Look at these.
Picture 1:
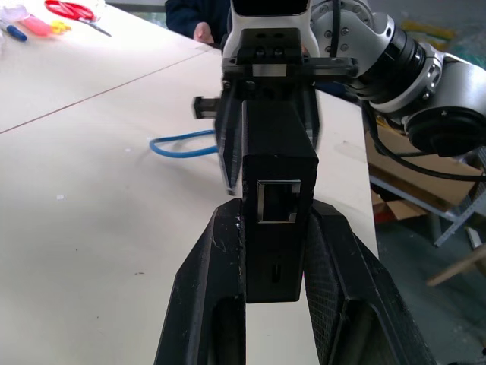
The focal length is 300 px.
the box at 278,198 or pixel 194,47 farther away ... Pixel 194,47.
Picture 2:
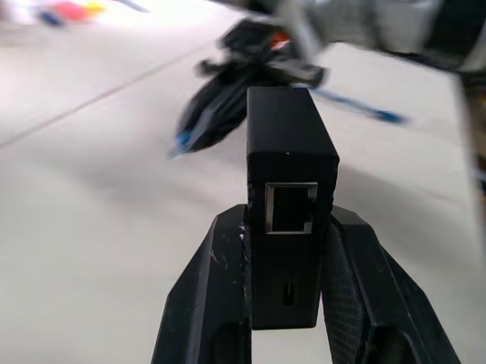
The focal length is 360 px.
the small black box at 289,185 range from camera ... 80 millimetres.
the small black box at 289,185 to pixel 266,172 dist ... 6 millimetres.
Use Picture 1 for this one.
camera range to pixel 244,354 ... 66 millimetres.
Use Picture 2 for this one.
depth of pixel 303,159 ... 78 millimetres.
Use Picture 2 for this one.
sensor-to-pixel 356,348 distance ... 61 millimetres.
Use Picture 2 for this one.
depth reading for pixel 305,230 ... 84 millimetres.
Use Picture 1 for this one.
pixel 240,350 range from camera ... 64 millimetres.
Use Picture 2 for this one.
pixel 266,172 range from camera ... 79 millimetres.
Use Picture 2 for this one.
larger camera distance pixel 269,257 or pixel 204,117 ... Pixel 204,117.
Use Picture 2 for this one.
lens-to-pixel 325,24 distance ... 254 millimetres.
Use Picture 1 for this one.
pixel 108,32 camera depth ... 545 millimetres.
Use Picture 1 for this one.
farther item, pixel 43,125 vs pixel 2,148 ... Pixel 43,125.
